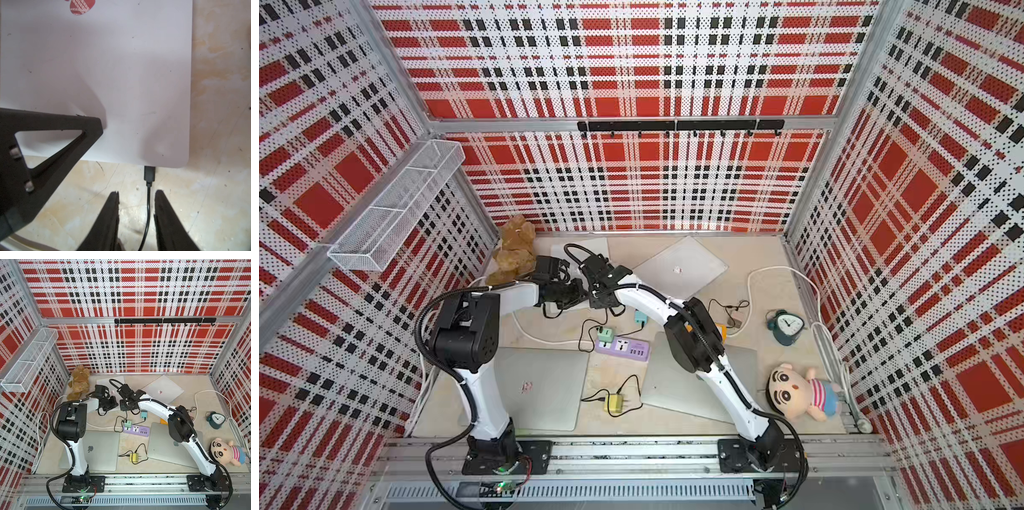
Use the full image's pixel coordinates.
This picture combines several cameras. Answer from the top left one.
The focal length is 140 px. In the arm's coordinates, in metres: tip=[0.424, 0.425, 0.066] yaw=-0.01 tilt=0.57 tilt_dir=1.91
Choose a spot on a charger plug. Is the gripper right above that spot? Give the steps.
Charger plug: at (150, 174)
Where the gripper would land: (144, 182)
Error right in the picture ≈ 0.005 m
Error up in the picture ≈ 0.009 m
Picture right, in the arm's axes = (cos(yaw), sin(yaw)) = (cos(-0.01), sin(-0.01)) = (1.000, -0.010)
Picture up, in the arm's axes = (-sin(yaw), cos(yaw)) = (0.010, 1.000)
Move = error right · picture right + error up · picture up = 0.005 · (1.000, -0.010) + 0.009 · (0.010, 1.000) = (0.005, 0.009) m
New position = tip + move = (0.424, 0.425) + (0.005, 0.009) = (0.429, 0.434) m
Length of the move = √(0.005² + 0.009²) = 0.010 m
Lined up (within 0.02 m)? 0.010 < 0.02, so yes
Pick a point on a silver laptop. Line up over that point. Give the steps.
Silver laptop: at (95, 82)
Where the gripper would land: (144, 182)
Error right in the picture ≈ -0.048 m
Error up in the picture ≈ 0.091 m
Picture right, in the arm's axes = (cos(yaw), sin(yaw)) = (cos(-0.01), sin(-0.01)) = (1.000, -0.010)
Picture up, in the arm's axes = (-sin(yaw), cos(yaw)) = (0.010, 1.000)
Move = error right · picture right + error up · picture up = -0.048 · (1.000, -0.010) + 0.091 · (0.010, 1.000) = (-0.047, 0.091) m
New position = tip + move = (0.424, 0.425) + (-0.047, 0.091) = (0.377, 0.516) m
Length of the move = √((-0.047)² + 0.091²) = 0.102 m
Lined up to begin with (within 0.02 m)? 0.102 ≥ 0.02, so no
